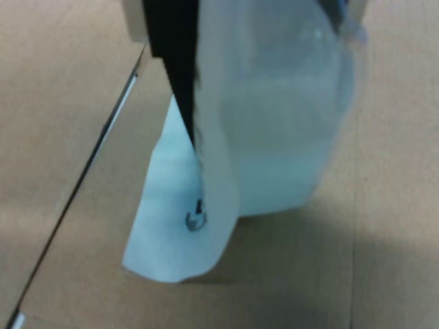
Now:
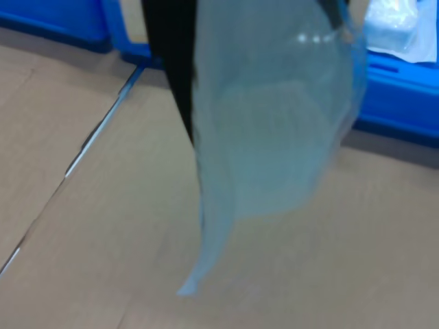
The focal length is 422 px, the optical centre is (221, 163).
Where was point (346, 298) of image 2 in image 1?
out of view
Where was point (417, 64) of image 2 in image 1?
out of view
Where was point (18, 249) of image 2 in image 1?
[132, 81]
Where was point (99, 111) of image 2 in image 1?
out of view
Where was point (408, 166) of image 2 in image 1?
out of view
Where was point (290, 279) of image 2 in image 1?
out of view
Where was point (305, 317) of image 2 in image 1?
out of view
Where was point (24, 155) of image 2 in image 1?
out of view
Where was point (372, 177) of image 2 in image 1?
out of view
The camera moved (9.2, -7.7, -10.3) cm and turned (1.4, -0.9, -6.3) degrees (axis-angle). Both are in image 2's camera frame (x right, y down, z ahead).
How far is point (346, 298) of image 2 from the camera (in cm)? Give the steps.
In image 1: out of view, so can't triangulate
Depth by eye: about 24.5 cm
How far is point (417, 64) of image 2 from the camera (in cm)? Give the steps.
In image 1: out of view, so can't triangulate
Depth by eye: about 35.8 cm
